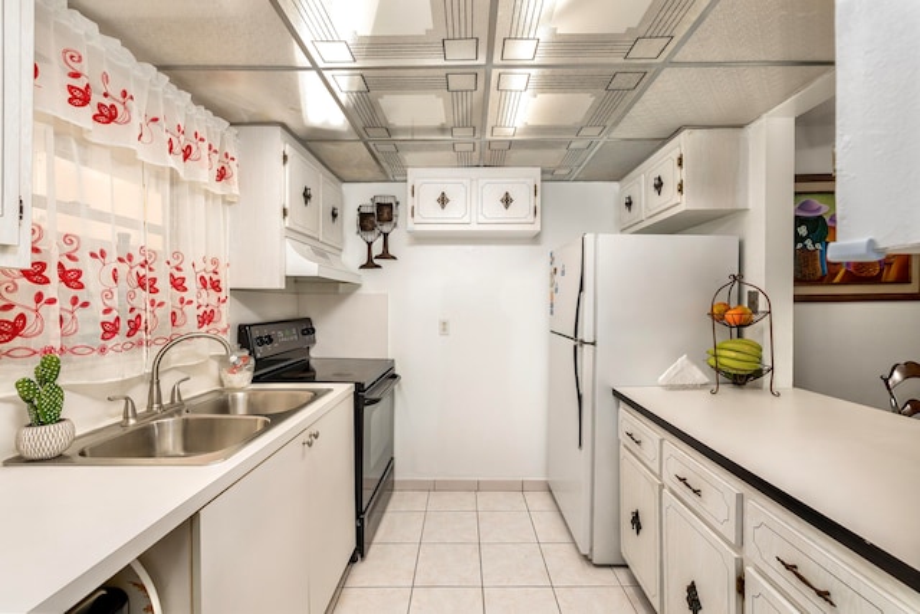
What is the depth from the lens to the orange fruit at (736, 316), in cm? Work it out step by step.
Opposite edges: (723, 316), (753, 316)
True span across the view: about 13.0 cm
Apparent span = 753 - 723 = 30 px
Focal length: about 450 px
Depth = focal length * true span / apparent span = 450 * 13.0 / 30 = 195.0 cm
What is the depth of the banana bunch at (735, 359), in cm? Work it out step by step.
Opposite edges: (707, 357), (762, 356)
True span across the view: about 24.2 cm
Apparent span = sqrt((762 - 707)^2 + (357 - 356)^2) = 55 px
Depth = focal length * true span / apparent span = 450 * 24.2 / 55 = 198.0 cm
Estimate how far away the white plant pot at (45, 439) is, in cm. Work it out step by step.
Opposite edges: (15, 446), (75, 435)
True span across the view: about 15.6 cm
Apparent span = sqrt((75 - 15)^2 + (446 - 435)^2) = 61 px
Depth = focal length * true span / apparent span = 450 * 15.6 / 61 = 115.1 cm
